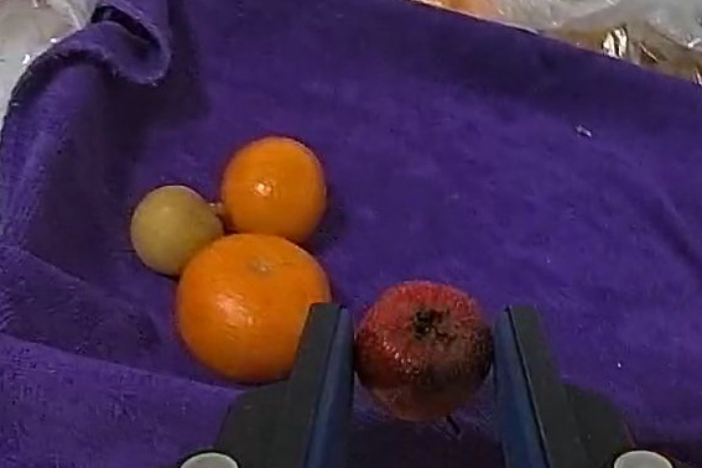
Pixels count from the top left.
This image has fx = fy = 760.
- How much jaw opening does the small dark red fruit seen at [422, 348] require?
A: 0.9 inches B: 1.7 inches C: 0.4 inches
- A
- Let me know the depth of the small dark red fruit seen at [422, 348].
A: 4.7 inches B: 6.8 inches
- A
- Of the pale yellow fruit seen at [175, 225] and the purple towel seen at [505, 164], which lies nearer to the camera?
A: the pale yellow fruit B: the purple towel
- A
